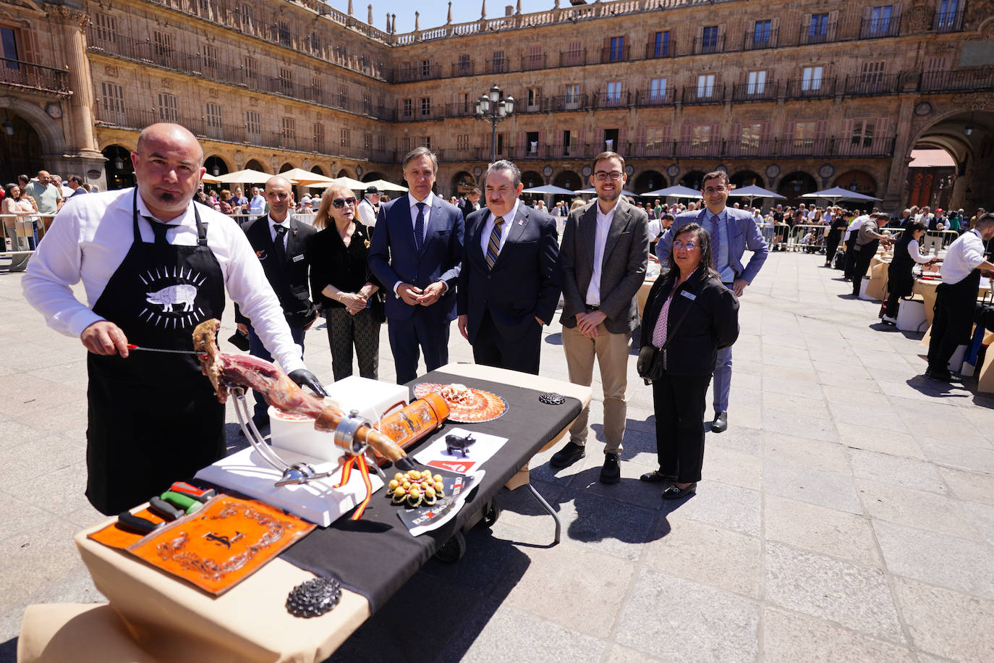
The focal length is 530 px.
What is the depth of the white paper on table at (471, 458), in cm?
208.8
